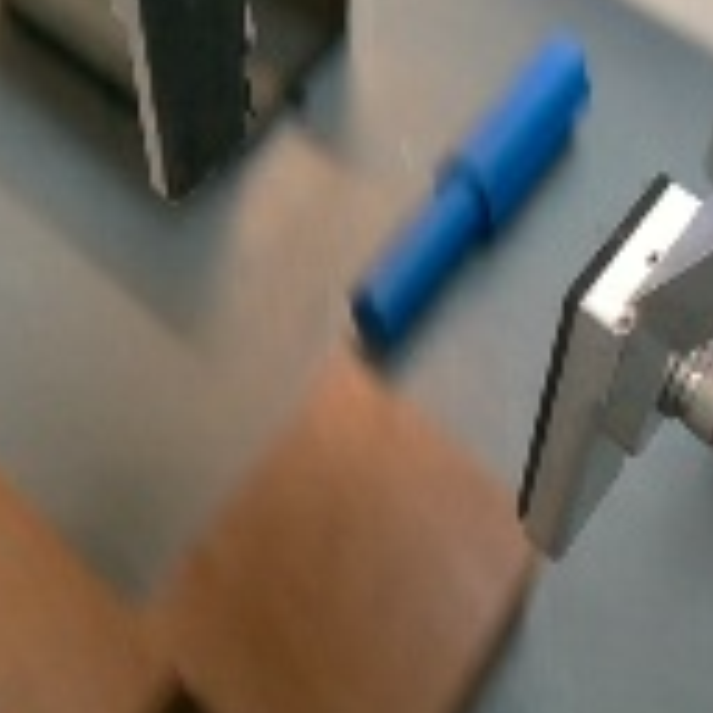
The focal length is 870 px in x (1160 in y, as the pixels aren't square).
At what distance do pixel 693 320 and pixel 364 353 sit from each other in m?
0.150

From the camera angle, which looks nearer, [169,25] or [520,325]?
[169,25]

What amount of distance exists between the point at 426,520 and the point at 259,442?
0.063 meters

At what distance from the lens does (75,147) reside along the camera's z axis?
11.47 inches

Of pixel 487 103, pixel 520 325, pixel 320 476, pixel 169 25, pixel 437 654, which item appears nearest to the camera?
pixel 169 25

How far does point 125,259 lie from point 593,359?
0.185 m

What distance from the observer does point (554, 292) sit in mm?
266

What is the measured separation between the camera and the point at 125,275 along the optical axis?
0.265 meters

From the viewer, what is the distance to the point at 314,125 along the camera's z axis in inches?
11.74

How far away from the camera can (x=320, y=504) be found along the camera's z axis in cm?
19.3

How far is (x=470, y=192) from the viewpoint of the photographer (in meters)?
0.261

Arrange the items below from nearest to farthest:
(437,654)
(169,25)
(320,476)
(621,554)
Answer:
(169,25)
(437,654)
(320,476)
(621,554)

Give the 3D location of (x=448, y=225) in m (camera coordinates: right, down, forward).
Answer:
(0.026, -0.027, 0.255)

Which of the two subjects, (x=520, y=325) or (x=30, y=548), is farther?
(x=520, y=325)

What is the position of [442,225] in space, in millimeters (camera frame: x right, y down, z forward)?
(24, -27, 254)

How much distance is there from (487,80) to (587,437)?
0.205m

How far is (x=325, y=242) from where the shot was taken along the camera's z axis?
0.273 meters

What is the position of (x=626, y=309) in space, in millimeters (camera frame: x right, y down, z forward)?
(34, -4, 112)

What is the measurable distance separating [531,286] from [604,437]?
147 mm

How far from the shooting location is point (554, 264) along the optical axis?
0.271 meters

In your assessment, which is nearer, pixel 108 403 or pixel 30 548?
pixel 30 548

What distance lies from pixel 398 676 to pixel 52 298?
0.146 metres

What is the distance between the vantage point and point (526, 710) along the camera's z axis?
20.3cm
